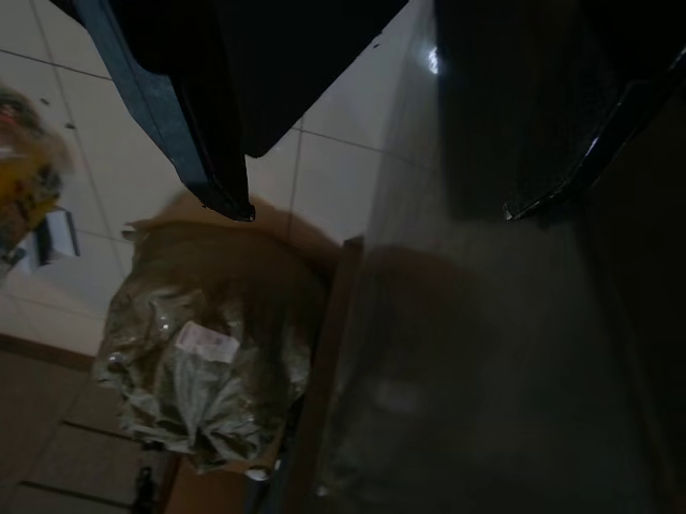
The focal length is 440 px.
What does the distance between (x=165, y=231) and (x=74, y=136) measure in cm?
24.6

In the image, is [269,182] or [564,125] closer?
[564,125]

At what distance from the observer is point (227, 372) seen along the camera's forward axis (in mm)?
771

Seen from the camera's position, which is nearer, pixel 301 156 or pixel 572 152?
pixel 572 152

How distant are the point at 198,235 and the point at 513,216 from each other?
0.865 metres

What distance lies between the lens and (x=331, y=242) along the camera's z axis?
893 mm

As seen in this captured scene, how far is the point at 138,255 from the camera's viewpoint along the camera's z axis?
0.923 meters

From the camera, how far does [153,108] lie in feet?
0.241

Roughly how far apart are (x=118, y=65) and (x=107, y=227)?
105.2 centimetres

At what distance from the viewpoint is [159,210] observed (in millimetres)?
940

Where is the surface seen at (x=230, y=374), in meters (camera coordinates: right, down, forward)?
(-0.198, 0.217, 0.772)

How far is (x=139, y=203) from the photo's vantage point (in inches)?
36.72

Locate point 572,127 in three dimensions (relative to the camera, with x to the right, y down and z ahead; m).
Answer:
(0.044, -0.024, 0.084)

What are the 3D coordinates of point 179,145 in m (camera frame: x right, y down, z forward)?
(-0.029, -0.019, 0.079)

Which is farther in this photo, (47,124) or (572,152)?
(47,124)

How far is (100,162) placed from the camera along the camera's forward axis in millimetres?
877

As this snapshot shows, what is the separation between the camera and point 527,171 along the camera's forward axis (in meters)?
0.104

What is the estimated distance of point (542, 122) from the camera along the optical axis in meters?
0.097

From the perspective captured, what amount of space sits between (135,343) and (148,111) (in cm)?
84.5

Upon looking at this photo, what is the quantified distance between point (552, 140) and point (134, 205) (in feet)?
3.226

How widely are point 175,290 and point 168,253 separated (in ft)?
0.341
